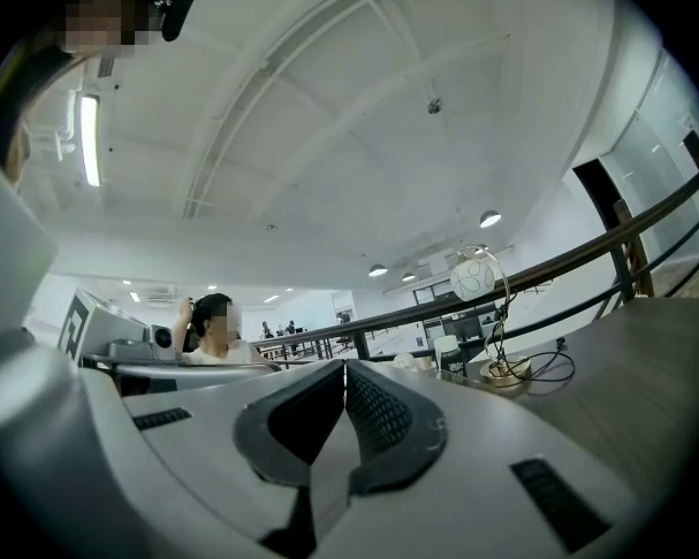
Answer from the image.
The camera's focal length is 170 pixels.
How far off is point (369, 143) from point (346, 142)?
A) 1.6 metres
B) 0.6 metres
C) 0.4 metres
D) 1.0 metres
C)
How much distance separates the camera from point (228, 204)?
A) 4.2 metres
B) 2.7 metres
B)
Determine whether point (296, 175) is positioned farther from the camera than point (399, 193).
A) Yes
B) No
B)
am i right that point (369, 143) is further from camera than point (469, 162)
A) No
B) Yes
A)
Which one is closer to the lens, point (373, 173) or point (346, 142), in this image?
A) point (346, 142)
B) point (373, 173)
A)
